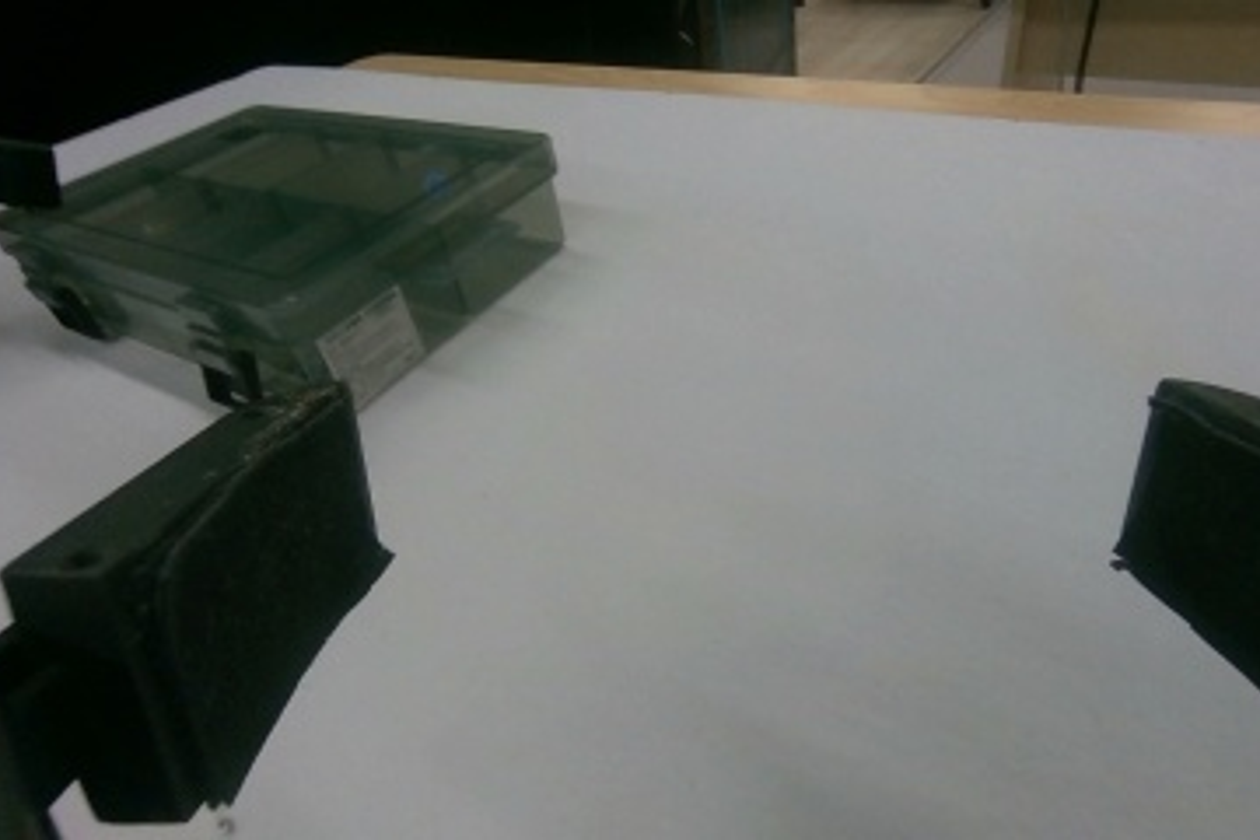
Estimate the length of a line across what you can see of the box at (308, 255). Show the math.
Physical size ≈ 20.9 cm
Edge pixels: (12, 255), (551, 255)
Size in pixels = 551 - 12 = 539 px
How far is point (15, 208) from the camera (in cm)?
31.2
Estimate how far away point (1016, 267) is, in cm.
27.1
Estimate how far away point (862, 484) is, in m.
0.201
